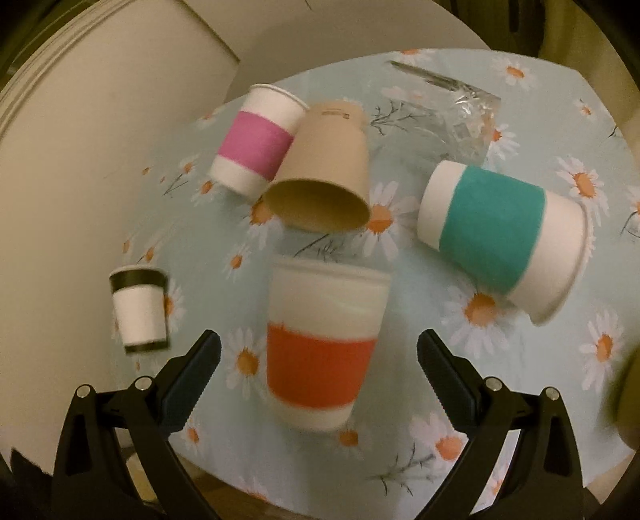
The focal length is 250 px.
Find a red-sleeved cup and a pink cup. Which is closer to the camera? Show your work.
Red-sleeved cup: pixel (320, 352), depth ≈ 10.8 cm
Pink cup: pixel (256, 147), depth ≈ 17.4 cm
Comparison: 10.8 < 17.4
Closer to the camera: red-sleeved cup
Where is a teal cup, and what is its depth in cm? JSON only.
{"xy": [496, 236], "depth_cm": 9.0}
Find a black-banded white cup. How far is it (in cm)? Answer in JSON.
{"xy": [140, 308], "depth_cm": 20.4}
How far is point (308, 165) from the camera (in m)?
0.13
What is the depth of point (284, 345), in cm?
11.4
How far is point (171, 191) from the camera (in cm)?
30.4
